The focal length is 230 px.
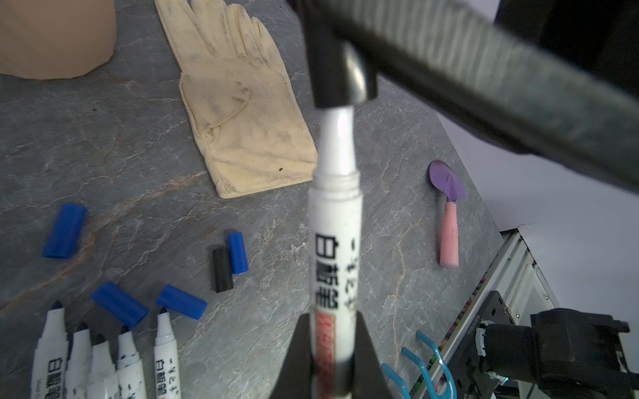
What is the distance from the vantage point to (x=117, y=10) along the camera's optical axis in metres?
0.237

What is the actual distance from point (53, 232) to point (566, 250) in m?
0.788

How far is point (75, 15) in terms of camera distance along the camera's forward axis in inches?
6.29

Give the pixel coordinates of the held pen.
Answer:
(335, 226)

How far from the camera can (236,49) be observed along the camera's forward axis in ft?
0.921

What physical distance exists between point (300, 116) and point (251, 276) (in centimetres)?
19.5

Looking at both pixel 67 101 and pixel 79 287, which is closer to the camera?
pixel 79 287

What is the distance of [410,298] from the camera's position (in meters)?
0.306

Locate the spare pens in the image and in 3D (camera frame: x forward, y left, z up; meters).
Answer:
(100, 367), at (0.147, 0.135, -0.097)

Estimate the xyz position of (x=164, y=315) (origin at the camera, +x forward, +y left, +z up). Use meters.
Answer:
(0.174, 0.114, -0.080)

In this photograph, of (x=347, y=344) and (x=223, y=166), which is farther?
(x=223, y=166)

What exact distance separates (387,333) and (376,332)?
1.7 centimetres

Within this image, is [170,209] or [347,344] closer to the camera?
[347,344]

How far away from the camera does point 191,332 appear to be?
186 millimetres

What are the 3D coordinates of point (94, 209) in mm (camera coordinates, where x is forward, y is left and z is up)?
(181, 172, -7)

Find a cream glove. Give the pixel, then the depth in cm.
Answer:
(242, 102), 26.2 cm

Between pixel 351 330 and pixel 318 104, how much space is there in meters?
0.053

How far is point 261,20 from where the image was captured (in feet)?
1.093

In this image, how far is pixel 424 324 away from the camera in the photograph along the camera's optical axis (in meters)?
0.303

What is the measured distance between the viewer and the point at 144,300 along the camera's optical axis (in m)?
0.179

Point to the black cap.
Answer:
(326, 77)
